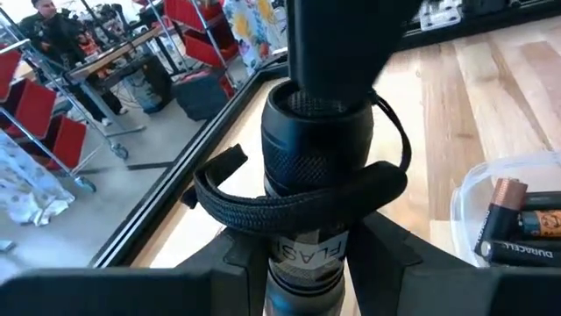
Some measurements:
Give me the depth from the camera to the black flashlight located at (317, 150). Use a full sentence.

The black flashlight located at (317, 150) sits 7 centimeters from the camera.

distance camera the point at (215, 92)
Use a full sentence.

The point at (215, 92) appears at a camera distance of 247 centimeters.

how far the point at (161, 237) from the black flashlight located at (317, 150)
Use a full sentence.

Between the point at (161, 237) and the black flashlight located at (317, 150), the distance is 29 centimeters.

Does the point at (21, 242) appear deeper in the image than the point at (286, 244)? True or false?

True

